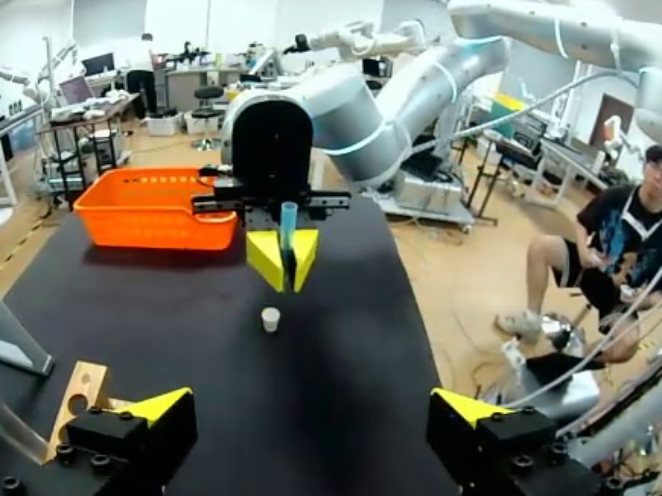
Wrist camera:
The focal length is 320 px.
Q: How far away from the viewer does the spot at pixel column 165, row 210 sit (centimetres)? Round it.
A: 44 cm
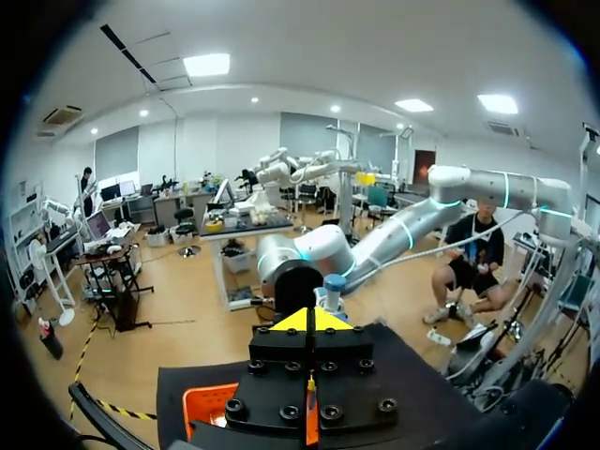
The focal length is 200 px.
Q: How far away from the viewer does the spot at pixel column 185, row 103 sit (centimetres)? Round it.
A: 261 cm
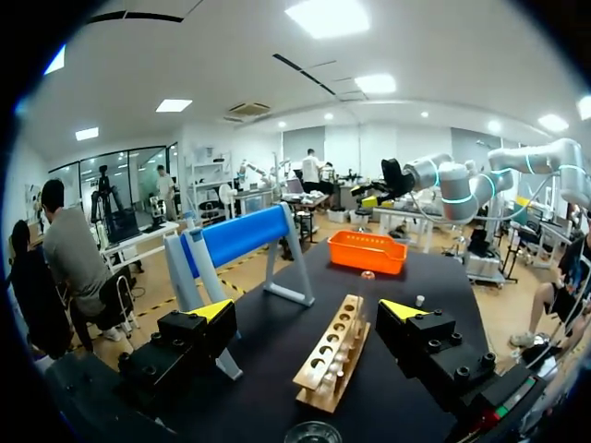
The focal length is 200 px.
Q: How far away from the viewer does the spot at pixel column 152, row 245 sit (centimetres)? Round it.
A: 301 cm
